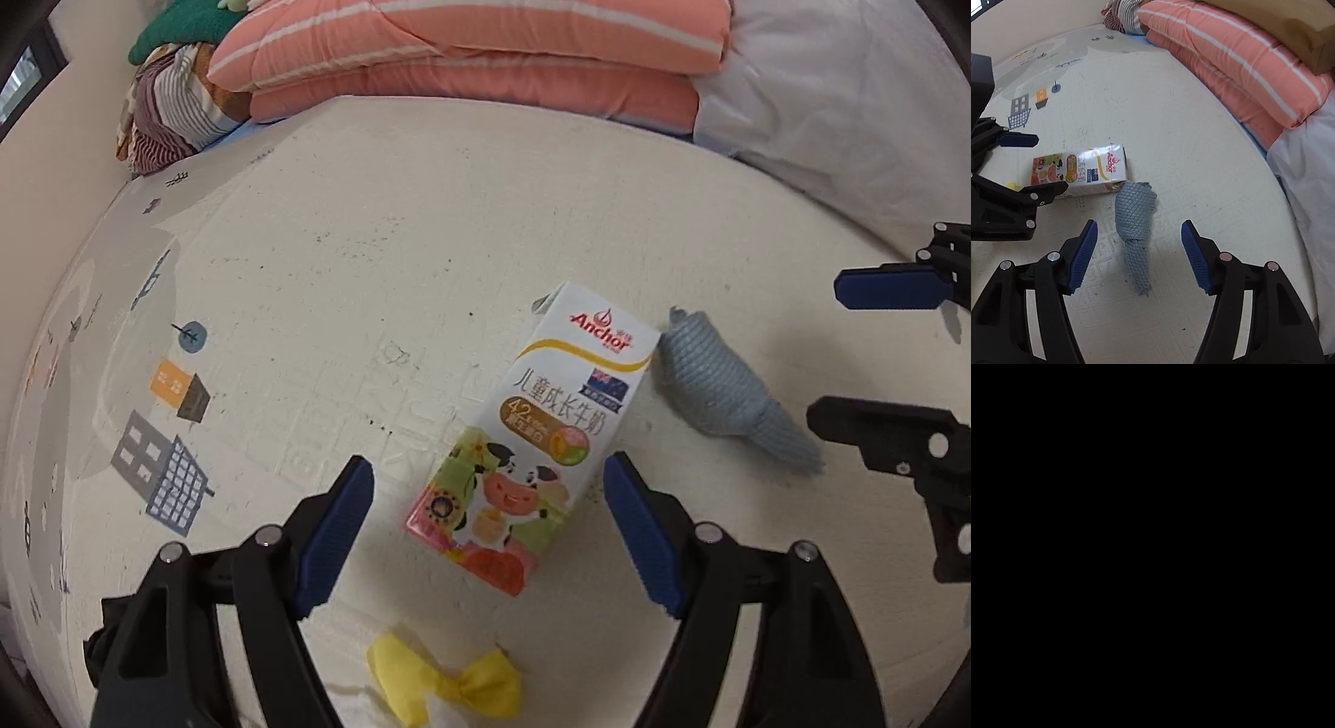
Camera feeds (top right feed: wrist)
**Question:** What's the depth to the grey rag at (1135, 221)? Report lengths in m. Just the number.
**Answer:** 0.168

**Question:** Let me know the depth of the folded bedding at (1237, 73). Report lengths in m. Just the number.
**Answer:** 0.213

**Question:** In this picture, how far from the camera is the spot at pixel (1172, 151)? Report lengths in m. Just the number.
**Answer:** 0.240

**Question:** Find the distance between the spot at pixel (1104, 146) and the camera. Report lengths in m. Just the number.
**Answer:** 0.191

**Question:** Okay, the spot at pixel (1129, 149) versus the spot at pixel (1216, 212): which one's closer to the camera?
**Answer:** spot at pixel (1216, 212)

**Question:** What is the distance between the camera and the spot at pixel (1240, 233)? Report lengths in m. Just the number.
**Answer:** 0.192

